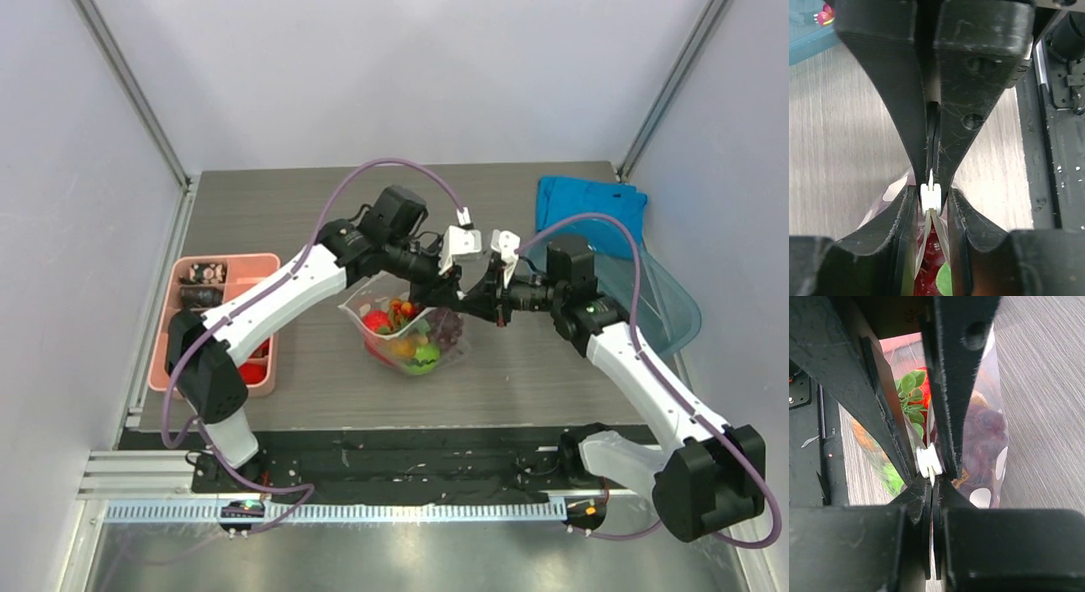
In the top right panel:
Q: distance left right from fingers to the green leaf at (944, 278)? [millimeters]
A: 7 mm to the right
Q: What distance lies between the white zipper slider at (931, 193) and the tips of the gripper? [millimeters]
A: around 18 mm
